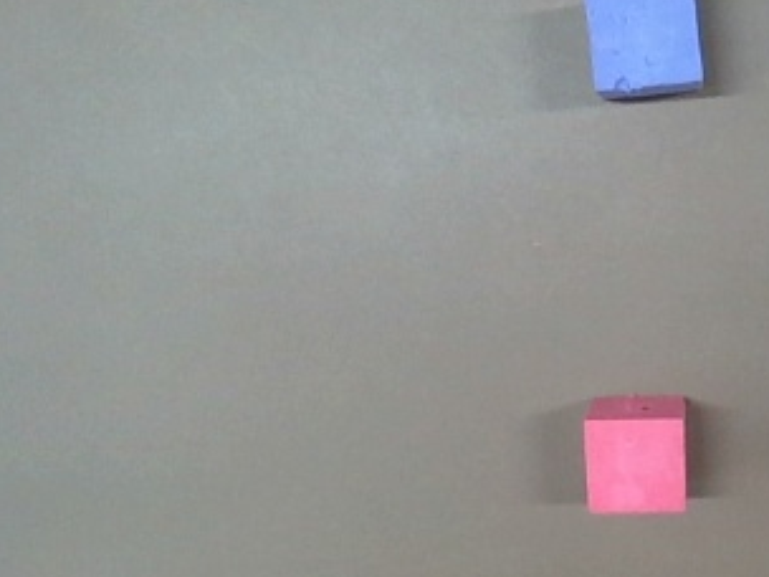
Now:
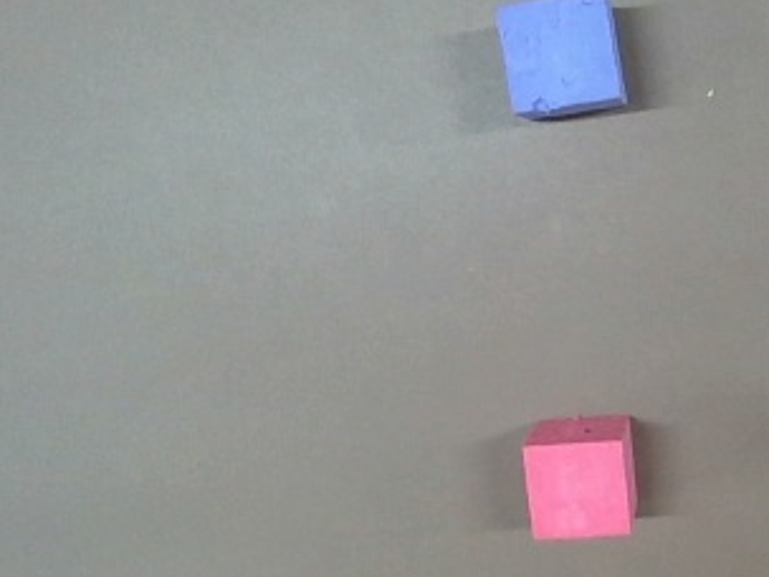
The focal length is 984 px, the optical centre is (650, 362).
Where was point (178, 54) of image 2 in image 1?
[258, 17]
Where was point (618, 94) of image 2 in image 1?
[697, 78]
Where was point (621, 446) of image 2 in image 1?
[680, 425]
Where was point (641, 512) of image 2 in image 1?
[692, 492]
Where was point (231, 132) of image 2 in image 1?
[306, 97]
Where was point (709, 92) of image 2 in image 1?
out of view
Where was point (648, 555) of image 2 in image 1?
[698, 534]
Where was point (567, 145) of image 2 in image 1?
[640, 127]
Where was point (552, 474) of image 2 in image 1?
[611, 449]
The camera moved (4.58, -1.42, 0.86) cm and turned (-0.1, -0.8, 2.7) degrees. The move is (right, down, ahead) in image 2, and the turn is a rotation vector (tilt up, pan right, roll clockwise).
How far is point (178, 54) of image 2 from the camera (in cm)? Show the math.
Same point in image 1: (258, 17)
Lens distortion: small
With the camera's turn undone = (258, 17) rotated by (0.1, 0.8, -2.7) degrees = (258, 35)
Shift in x = 258 − 178 = 80 px
Pixels from centre = 258 − 650 = -392 px
Depth = (focal length × move right − pixels from centre × move ahead) / shift = (984 × 4.58 − (-392) × 0.86) / 80 = (4506.72 − (-337.12)) / 80 = 4843.84 / 80 = 60.5 cm
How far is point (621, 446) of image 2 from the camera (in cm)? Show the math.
Same point in image 1: (680, 425)
Lens distortion: small
With the camera's turn undone = (680, 425) rotated by (0.1, 0.8, -2.7) degrees = (697, 422)
Shift in x = 697 − 621 = 76 px
Pixels from centre = 697 − 650 = 47 px
Depth = (focal length × move right − pixels from centre × move ahead) / shift = (984 × 4.58 − 47 × 0.86) / 76 = (4506.72 − 40.42) / 76 = 4466.3 / 76 = 58.8 cm
